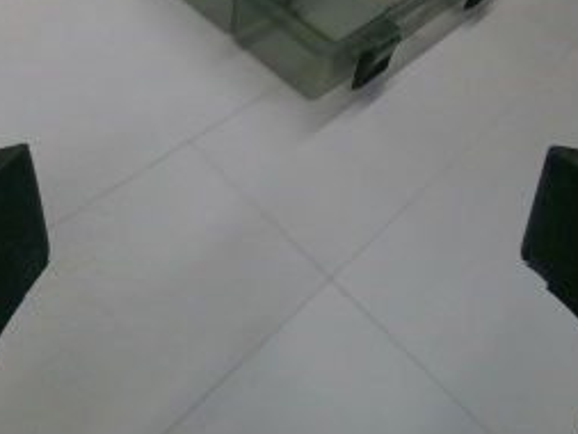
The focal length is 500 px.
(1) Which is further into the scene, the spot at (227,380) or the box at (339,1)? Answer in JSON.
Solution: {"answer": "box at (339,1)"}
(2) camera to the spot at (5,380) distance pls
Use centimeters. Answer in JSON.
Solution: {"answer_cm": 16.6}
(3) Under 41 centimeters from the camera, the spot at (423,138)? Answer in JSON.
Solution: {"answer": true}
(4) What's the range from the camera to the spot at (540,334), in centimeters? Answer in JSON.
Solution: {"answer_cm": 22.0}
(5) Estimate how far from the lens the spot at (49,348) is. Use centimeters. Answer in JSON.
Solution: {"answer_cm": 17.5}
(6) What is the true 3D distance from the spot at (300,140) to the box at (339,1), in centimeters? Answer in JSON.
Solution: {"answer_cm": 8.3}
